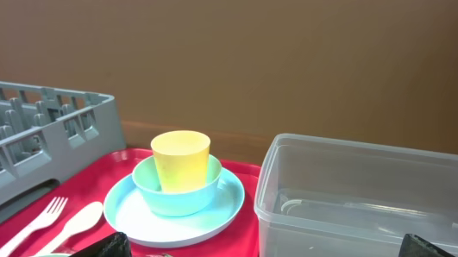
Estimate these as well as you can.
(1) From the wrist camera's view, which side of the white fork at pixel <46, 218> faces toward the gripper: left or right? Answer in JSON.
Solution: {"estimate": "right"}
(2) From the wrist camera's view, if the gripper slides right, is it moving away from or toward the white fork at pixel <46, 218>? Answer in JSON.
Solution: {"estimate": "away from"}
